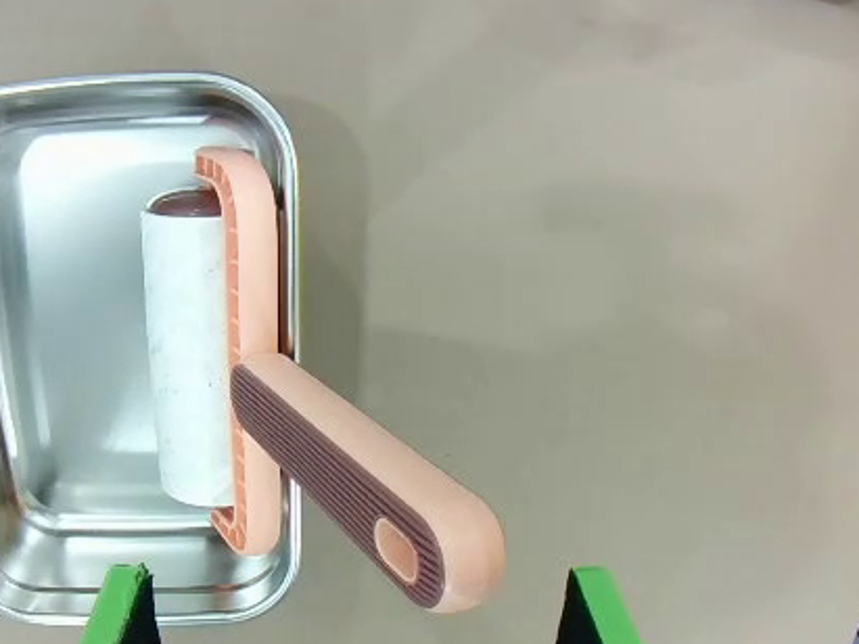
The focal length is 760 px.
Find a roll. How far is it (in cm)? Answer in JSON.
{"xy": [184, 220], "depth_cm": 21.5}
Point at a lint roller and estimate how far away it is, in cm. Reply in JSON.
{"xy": [416, 521], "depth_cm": 14.0}
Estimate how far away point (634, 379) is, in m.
0.309
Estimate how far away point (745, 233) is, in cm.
29.0
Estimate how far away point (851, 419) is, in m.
0.334
